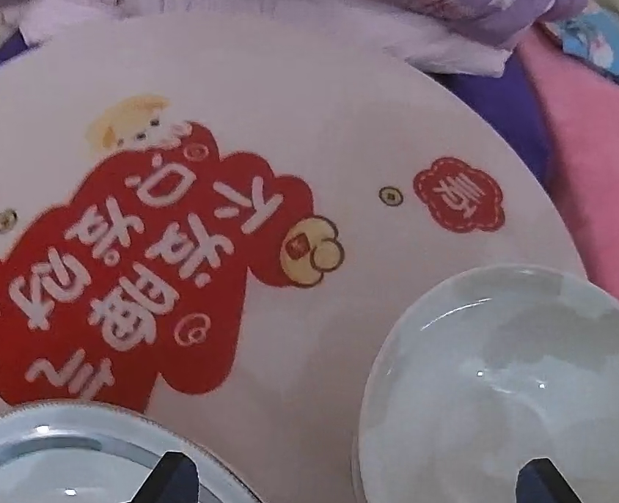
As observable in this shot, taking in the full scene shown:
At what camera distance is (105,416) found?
22.6 cm

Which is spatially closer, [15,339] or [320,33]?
[15,339]

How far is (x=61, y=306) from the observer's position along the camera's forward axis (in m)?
0.297

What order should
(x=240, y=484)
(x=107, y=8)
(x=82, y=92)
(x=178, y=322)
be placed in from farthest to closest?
(x=107, y=8) → (x=82, y=92) → (x=178, y=322) → (x=240, y=484)

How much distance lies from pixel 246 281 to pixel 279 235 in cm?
4.5

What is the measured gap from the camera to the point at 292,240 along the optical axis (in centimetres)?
34.7

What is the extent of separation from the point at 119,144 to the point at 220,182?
10.2 cm

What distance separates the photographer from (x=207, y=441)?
0.862 ft

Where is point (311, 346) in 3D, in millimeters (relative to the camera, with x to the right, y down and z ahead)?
(1, 61, 305)

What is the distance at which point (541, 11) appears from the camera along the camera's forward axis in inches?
24.83

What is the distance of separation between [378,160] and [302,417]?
22.9 centimetres

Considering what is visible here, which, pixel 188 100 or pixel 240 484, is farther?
pixel 188 100

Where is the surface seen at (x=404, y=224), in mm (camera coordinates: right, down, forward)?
(74, -22, 371)

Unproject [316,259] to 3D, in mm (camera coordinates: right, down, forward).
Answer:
(5, 5, 342)

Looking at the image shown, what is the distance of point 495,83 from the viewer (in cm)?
81.9

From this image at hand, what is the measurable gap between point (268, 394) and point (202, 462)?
7.2cm

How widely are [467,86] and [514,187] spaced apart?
0.469m

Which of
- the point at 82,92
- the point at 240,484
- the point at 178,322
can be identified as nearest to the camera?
the point at 240,484

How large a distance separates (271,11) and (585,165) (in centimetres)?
61.7

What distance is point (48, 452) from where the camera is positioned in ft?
0.691

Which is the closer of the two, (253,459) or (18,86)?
(253,459)

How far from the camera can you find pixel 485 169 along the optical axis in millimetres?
425

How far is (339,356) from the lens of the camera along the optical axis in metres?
0.303
